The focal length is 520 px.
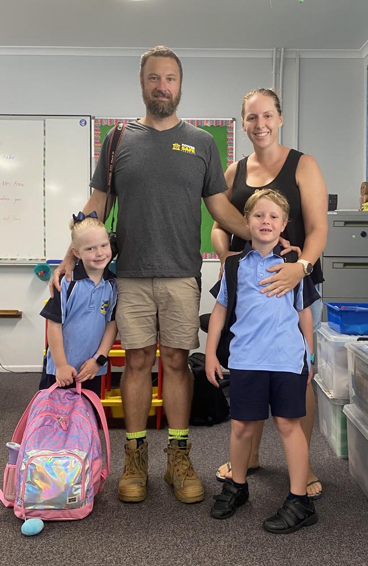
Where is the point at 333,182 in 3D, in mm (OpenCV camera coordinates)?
(1173, -790, 4098)

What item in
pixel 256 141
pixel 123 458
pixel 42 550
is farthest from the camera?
pixel 123 458

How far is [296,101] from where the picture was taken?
4.07 m

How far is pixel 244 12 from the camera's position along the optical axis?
3.45 meters

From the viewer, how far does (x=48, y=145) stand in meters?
4.08

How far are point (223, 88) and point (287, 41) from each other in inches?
22.5

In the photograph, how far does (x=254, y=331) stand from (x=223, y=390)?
193 centimetres

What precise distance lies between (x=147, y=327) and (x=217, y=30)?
2.73 metres

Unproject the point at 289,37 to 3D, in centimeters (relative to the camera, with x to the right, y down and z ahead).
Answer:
(78, -181, 384)

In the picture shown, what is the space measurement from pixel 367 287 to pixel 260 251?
6.81ft

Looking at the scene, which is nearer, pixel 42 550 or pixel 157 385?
pixel 42 550

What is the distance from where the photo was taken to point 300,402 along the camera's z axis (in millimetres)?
1613

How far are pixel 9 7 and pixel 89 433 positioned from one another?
294cm

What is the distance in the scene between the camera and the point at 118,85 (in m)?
4.08

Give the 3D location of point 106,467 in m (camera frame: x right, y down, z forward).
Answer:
(-0.28, 0.66, 1.87)

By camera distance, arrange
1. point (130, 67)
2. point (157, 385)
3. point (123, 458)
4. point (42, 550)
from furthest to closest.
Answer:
point (130, 67) → point (157, 385) → point (123, 458) → point (42, 550)

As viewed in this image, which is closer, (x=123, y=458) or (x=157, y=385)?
(x=123, y=458)

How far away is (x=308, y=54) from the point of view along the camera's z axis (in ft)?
13.3

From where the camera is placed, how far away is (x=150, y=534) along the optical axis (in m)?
1.60

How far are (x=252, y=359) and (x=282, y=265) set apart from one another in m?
0.31

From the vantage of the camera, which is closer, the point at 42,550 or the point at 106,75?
the point at 42,550

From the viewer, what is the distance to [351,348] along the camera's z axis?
2125mm

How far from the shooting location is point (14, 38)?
389 cm
